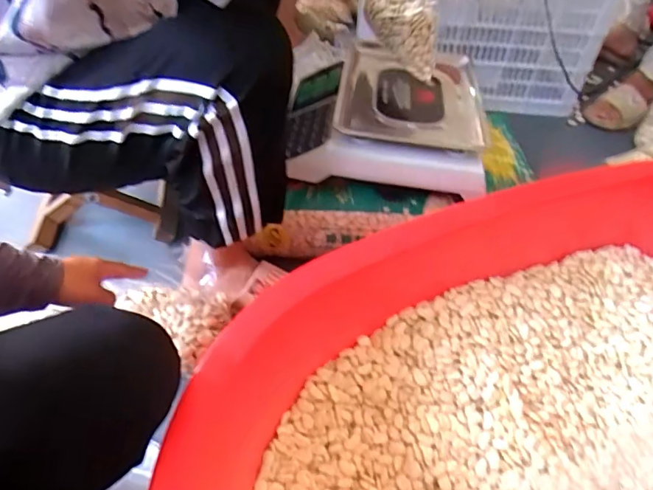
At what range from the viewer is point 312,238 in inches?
31.51

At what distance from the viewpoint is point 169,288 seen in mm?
713

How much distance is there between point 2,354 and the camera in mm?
380

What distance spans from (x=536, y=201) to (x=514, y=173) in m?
0.18

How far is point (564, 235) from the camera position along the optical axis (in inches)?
28.16

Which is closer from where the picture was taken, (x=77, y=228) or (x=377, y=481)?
(x=377, y=481)

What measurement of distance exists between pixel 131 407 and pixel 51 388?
65 mm

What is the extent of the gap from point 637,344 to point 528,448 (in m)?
0.26

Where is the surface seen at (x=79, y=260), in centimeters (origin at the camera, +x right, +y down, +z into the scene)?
(-28.3, 1.8, 53.8)

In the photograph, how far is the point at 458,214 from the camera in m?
0.60

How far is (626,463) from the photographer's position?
23.82 inches

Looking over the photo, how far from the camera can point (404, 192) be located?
30.11 inches

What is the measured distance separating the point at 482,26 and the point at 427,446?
937 millimetres

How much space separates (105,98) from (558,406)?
0.71 metres

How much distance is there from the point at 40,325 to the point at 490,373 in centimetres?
53.0

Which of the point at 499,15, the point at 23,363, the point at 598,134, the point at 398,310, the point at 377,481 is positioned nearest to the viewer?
the point at 23,363

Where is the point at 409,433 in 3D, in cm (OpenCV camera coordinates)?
(10.6, 24.1, 60.1)

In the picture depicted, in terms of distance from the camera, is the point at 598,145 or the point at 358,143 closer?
the point at 358,143

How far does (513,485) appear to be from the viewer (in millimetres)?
565

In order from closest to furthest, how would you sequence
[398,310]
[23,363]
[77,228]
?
1. [23,363]
2. [398,310]
3. [77,228]

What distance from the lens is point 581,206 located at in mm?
679

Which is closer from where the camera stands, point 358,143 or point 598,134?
point 358,143

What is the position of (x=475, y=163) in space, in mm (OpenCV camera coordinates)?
(224, -122, 706)
